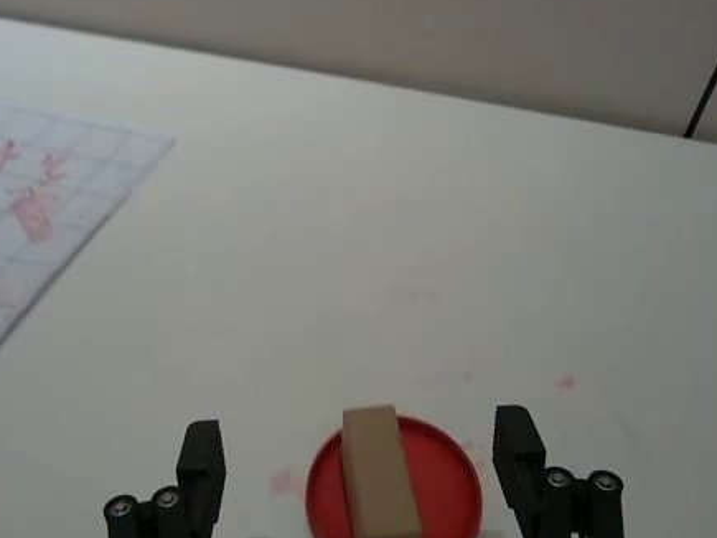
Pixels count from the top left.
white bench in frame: YES
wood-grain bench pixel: no wood-grain bench visible
